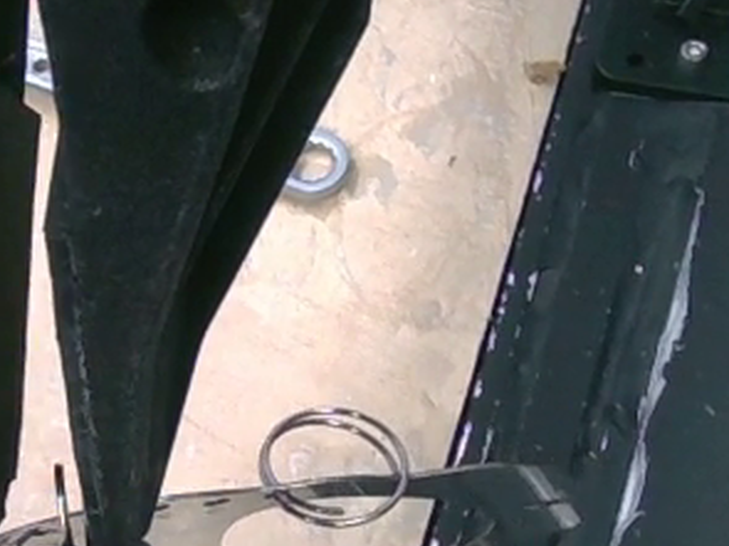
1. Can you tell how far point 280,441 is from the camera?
42.1 centimeters
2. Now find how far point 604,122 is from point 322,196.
11.5 centimeters
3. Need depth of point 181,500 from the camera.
40.7 centimeters
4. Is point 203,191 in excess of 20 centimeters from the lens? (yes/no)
no
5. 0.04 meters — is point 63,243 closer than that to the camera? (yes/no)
no
